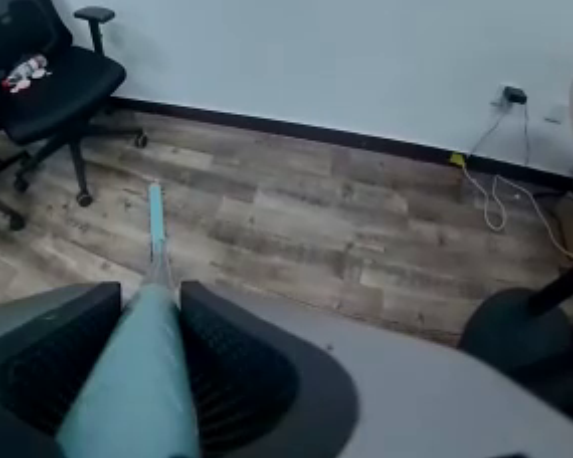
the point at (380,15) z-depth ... 858 mm
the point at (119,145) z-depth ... 1244 mm
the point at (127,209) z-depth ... 1093 mm
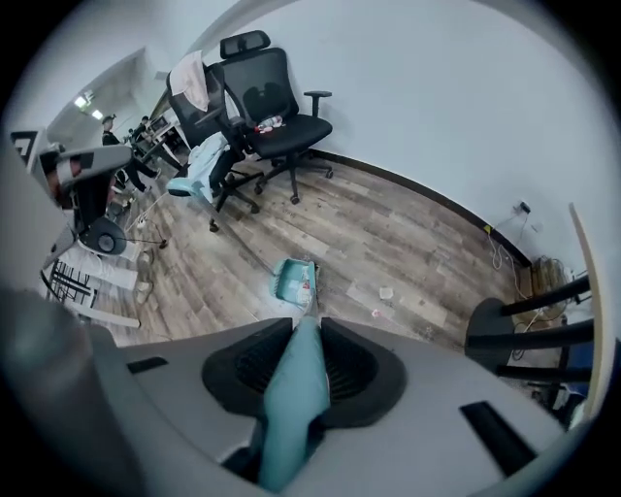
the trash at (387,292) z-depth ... 727 mm
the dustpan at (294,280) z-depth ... 819 mm
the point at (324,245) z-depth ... 906 mm
